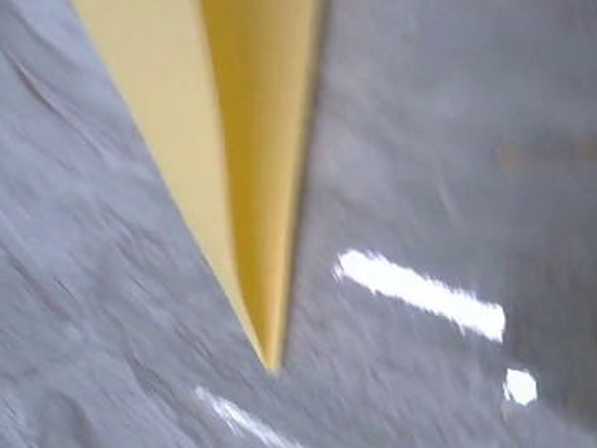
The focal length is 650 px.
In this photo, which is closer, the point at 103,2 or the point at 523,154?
the point at 523,154

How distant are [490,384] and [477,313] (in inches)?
0.53

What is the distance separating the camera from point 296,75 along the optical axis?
12.0 centimetres

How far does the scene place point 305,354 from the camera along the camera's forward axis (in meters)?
0.136

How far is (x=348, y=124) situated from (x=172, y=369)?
0.085 metres

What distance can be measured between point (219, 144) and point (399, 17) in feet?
0.159

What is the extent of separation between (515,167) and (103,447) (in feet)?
0.516

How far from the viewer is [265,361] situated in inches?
5.57

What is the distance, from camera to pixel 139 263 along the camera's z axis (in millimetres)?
164

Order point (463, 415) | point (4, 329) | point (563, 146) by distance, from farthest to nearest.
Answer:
1. point (4, 329)
2. point (463, 415)
3. point (563, 146)

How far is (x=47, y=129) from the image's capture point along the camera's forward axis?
175 mm

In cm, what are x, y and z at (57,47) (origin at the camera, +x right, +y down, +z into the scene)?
(-5.7, -4.2, 16.4)

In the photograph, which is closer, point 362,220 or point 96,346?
point 362,220

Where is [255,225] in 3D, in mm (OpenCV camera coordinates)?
(-8, 1, 135)

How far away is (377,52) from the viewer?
0.109 m

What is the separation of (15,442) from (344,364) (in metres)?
0.162

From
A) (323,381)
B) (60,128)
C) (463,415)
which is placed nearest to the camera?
(463,415)

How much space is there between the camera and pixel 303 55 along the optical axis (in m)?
0.118

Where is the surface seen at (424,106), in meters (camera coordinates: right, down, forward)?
(0.021, -0.019, 0.106)

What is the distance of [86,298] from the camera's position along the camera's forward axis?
0.183 metres

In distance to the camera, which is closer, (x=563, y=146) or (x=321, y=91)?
(x=563, y=146)

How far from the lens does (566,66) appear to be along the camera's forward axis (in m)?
0.090

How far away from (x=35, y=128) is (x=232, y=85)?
73mm
